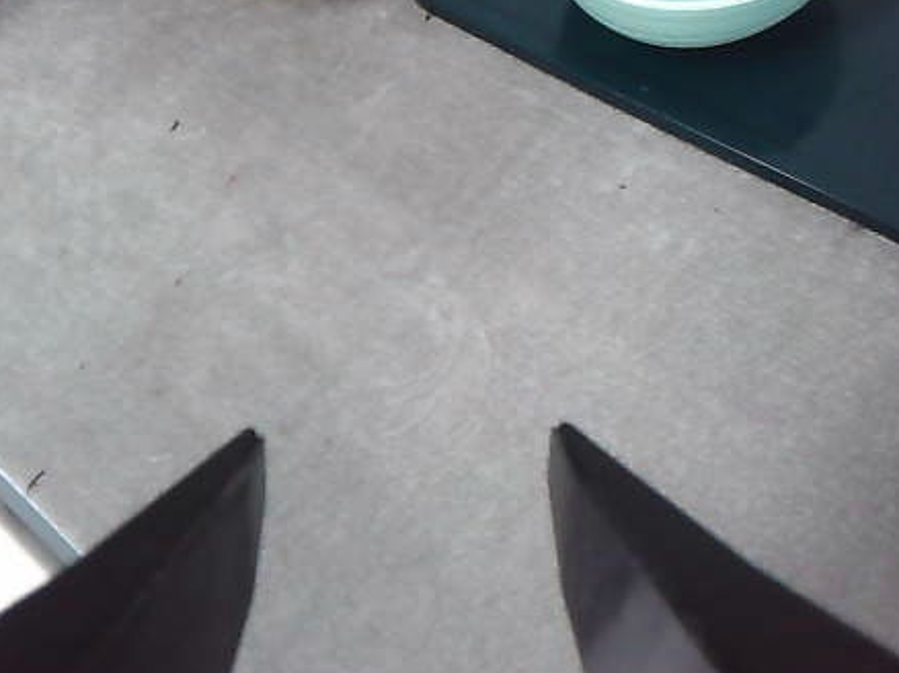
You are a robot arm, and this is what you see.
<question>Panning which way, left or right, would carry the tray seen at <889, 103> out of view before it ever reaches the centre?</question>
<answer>Left.</answer>
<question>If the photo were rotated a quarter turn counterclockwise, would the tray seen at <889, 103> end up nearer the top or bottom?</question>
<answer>Top.</answer>
